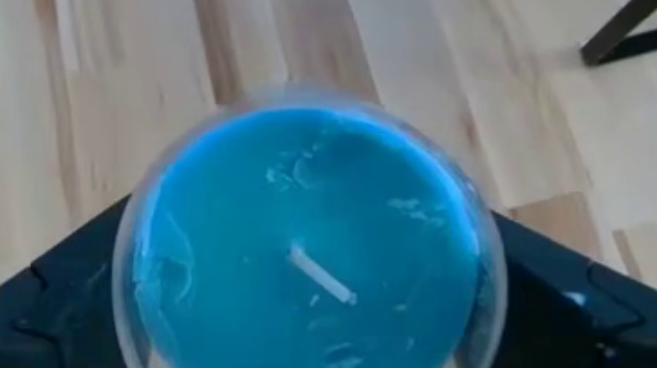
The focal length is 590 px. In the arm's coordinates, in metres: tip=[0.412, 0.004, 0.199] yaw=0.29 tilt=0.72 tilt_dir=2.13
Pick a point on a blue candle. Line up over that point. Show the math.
Blue candle: pixel (307, 246)
Spot straight below the gripper: (300, 211)
Error right in the image ≈ 0.004 m
Error up in the image ≈ -0.010 m
Image right, in the arm's axes = (cos(yaw), sin(yaw)) = (cos(0.29), sin(0.29)) = (0.958, 0.286)
Image up, in the arm's axes = (-sin(yaw), cos(yaw)) = (-0.286, 0.958)
Move = error right * image right + error up * image up = 0.004 * (0.958, 0.286) + (-0.010) * (-0.286, 0.958) = (0.007, -0.008) m
New position = tip + move = (0.412, 0.004) + (0.007, -0.008) = (0.419, -0.004) m
Distance to move = sqrt(0.007^2 + (-0.008)^2) = 0.011 m
Lined up to begin with (within 0.02 m)? 0.011 < 0.02, so yes
